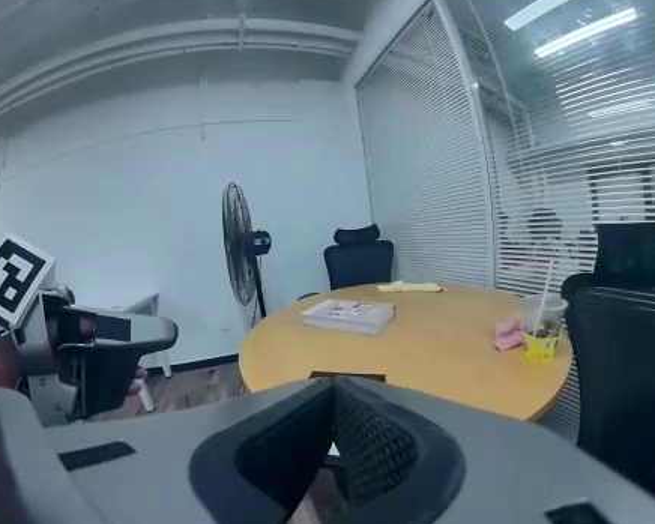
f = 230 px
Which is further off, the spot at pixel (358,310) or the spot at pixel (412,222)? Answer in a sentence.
As for the spot at pixel (358,310) and the spot at pixel (412,222), the farther away is the spot at pixel (412,222).

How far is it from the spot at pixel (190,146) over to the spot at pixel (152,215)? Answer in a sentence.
From the spot at pixel (190,146) to the spot at pixel (152,215) it is 0.66 meters.

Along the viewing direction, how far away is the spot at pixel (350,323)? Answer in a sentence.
Seen from the camera, the spot at pixel (350,323) lies at a depth of 0.64 meters.

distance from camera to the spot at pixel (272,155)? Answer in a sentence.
Relative to the camera, the spot at pixel (272,155) sits at a depth of 1.86 meters.

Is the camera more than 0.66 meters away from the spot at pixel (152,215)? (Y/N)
Y

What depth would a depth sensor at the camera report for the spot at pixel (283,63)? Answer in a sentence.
The camera depth at the spot at pixel (283,63) is 1.83 meters.

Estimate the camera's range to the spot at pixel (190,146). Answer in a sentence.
The spot at pixel (190,146) is at a depth of 1.66 meters.

